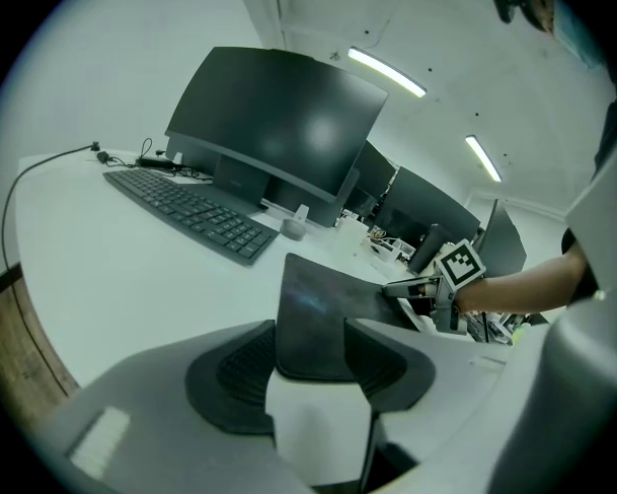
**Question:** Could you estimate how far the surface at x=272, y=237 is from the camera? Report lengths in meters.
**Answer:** around 0.266 m

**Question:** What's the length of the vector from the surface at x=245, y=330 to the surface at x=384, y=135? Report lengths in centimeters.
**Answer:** around 372.8 cm

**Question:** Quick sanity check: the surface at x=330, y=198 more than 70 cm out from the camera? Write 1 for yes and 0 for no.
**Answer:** 0

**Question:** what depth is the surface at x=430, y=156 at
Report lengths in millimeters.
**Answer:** around 2475 mm

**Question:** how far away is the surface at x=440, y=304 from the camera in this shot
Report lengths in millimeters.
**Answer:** around 202 mm

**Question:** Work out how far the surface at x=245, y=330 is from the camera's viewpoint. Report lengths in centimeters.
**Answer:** around 8.4 cm

